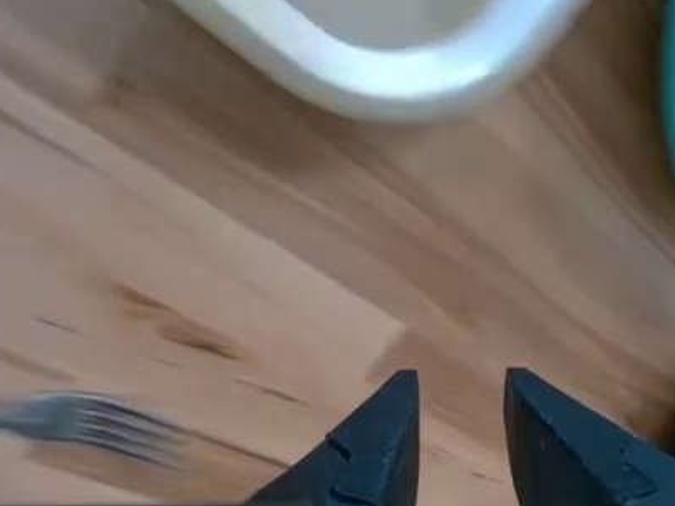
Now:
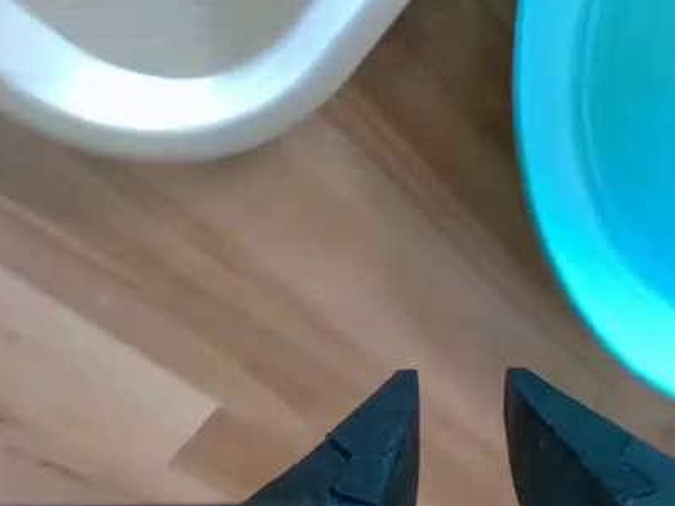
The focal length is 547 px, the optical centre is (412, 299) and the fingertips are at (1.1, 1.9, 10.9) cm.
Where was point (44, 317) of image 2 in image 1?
[273, 264]
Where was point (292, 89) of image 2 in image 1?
[494, 70]
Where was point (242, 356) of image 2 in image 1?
[425, 284]
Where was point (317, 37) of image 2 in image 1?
[512, 26]
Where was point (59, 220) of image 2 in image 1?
[291, 180]
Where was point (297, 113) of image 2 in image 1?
[498, 89]
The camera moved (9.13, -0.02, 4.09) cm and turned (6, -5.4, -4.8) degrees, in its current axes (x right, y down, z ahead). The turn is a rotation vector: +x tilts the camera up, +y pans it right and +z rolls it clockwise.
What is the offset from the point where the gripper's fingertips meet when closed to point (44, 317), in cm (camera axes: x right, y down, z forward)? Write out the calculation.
Match in image 1: (273, 264)
Lens distortion: small
Corrected for the turn = (273, 264) rotated by (-6, 5.4, 4.8) degrees = (328, 312)
Shift in x = 328 - 44 = 284 px
Pixels from centre = 328 - 412 = -84 px
Depth = (focal length × move right - pixels from centre × move ahead) / shift = (547 × 9.13 - (-84) × 4.09) / 284 = (4994.11 - (-343.56)) / 284 = 5337.67 / 284 = 18.8 cm
Right of the camera ≈ -12.8 cm
Down from the camera ≈ 0.6 cm
From the fingertips = (right, down, depth) - fingertips = (-12.8, 0.6, 18.8) - (1.1, 1.9, 10.9) = (-13.9, -1.3, 7.9) cm
Between the fingers? no
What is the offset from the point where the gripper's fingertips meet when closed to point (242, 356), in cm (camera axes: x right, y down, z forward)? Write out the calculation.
Match in image 1: (425, 284)
Lens distortion: small
Corrected for the turn = (425, 284) rotated by (-6, 5.4, 4.8) degrees = (476, 345)
Shift in x = 476 - 242 = 234 px
Pixels from centre = 476 - 412 = 64 px
Depth = (focal length × move right - pixels from centre × move ahead) / shift = (547 × 9.13 - 64 × 4.09) / 234 = (4994.11 - 261.76) / 234 = 4732.35 / 234 = 20.2 cm
Right of the camera = (x - centre x) × depth / focal length = (242 - 412) × 20.2 / 547 = -6.3 cm
Down from the camera = (y - centre y) × depth / focal length = (356 - 299) × 20.2 / 547 = 2.1 cm
From the fingertips = (right, down, depth) - fingertips = (-6.3, 2.1, 20.2) - (1.1, 1.9, 10.9) = (-7.4, 0.2, 9.3) cm
Between the fingers? no
